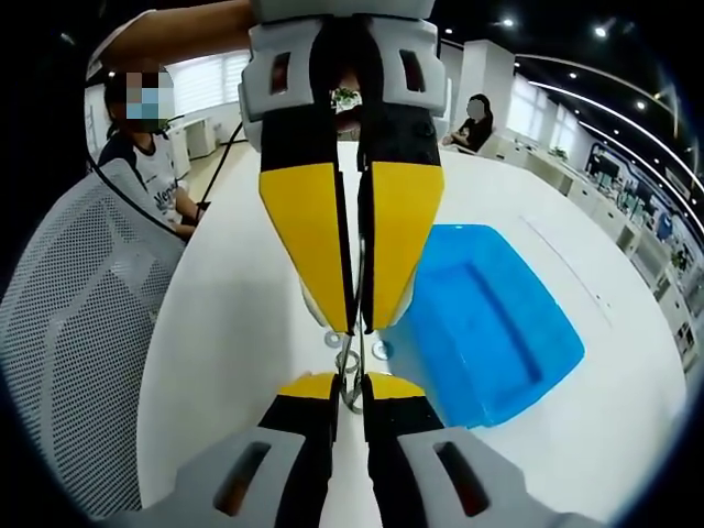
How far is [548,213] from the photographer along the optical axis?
425 mm

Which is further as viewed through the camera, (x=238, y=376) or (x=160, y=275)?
(x=160, y=275)

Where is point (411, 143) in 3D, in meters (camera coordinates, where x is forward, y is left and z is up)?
(0.058, -0.016, 0.036)

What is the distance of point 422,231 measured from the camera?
0.197ft

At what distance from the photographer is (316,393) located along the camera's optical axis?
8.2 centimetres

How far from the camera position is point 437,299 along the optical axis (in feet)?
0.67

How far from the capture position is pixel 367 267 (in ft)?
0.21

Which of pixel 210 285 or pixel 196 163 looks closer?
pixel 210 285

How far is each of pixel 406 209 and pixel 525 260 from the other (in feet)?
1.03

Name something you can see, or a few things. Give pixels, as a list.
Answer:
- tweezers [350, 375]

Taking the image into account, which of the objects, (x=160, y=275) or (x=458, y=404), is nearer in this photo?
(x=458, y=404)

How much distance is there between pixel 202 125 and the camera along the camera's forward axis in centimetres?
265.1

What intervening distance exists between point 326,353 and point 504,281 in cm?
18.1

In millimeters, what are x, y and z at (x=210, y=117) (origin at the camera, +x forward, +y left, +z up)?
(2805, 2488, 2626)

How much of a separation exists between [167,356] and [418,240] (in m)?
0.20

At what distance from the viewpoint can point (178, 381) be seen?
12.4cm

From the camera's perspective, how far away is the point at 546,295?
14.8 centimetres

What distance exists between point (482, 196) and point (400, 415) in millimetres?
477
